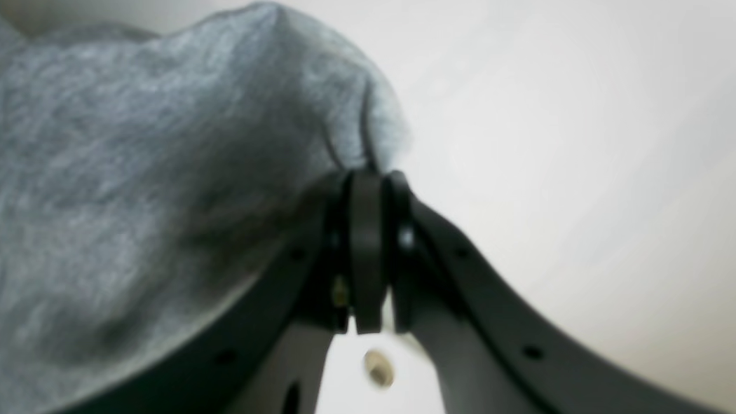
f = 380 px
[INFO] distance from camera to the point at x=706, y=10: 42 cm.
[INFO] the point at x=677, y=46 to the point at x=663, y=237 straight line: 27 cm.
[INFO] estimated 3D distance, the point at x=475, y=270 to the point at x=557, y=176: 53 cm.
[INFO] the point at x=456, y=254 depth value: 8 cm.
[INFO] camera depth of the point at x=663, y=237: 56 cm.
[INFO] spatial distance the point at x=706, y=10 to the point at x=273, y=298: 59 cm.
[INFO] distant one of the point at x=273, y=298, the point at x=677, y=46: The point at x=677, y=46.
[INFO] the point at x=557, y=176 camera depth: 54 cm.
